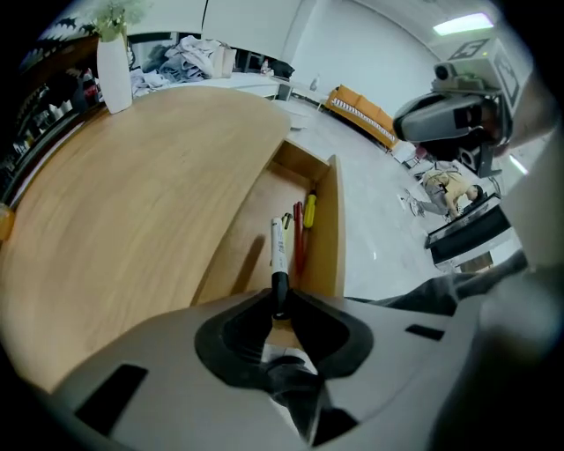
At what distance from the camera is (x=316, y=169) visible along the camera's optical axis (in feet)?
1.034

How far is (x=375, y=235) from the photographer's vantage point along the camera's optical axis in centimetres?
89.2

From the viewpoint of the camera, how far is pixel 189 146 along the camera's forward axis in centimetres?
12.3

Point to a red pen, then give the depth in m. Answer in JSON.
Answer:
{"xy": [298, 233], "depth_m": 0.254}

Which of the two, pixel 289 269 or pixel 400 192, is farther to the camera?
pixel 400 192

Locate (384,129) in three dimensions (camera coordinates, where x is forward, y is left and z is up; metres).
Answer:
(2.074, -2.213, 2.062)

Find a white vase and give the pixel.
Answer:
(115, 70)

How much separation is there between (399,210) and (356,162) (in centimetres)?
75.5

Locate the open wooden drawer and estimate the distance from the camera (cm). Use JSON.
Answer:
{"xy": [333, 230], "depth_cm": 19.5}

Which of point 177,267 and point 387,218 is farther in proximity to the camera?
point 387,218

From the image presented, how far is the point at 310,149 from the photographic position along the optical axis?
1220 mm

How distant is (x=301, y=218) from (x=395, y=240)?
1.169m

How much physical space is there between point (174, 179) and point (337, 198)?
9.07 inches

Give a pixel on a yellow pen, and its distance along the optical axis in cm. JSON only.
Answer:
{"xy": [309, 210], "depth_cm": 27.8}

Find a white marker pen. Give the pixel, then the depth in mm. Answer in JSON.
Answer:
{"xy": [278, 255], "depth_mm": 130}

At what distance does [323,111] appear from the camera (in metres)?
2.315

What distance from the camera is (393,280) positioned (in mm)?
743

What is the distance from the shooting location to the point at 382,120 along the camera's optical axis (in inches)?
78.04

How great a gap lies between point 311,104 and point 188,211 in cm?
378.9

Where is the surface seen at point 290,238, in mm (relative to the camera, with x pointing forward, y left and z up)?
(250, -16, -26)

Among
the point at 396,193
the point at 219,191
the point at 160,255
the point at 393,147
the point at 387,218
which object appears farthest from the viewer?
the point at 393,147

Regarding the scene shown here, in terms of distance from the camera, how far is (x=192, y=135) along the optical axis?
135mm
